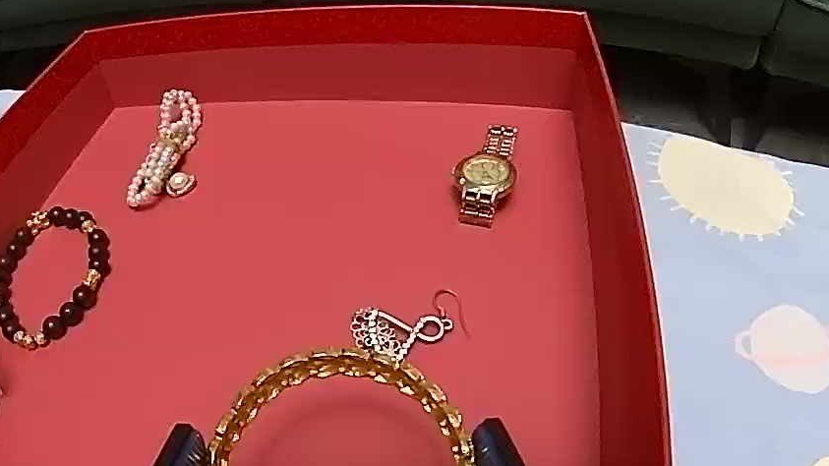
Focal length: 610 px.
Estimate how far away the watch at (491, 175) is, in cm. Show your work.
Real size ~ 2.2 cm
Endpoints: (454, 175), (515, 176)
Apparent size = sqrt((515 - 454)**2 + (176 - 175)**2) = 61 px
Distance = focal length * real size / apparent size = 610 * 2.2 / 61 = 22.0 cm
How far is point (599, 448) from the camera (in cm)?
14.9
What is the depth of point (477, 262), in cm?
20.0
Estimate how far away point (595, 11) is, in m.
0.641
